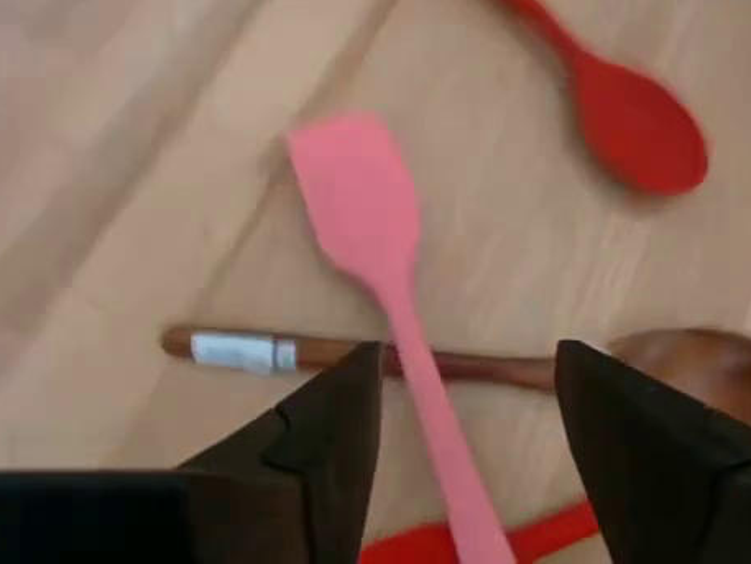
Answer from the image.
- How far in front of the end effector tip, along its axis, is the wooden spoon at (692, 367), in cm?
= 7.1
- Looking at the image, is the wooden spoon at (692, 367) situated on the gripper's left or right?
= right
- displacement to the pink spatula at (365, 219), fingertip origin, gripper axes
(Unit: cm)
= left by 2.9, then up by 0.5, then forward by 9.4
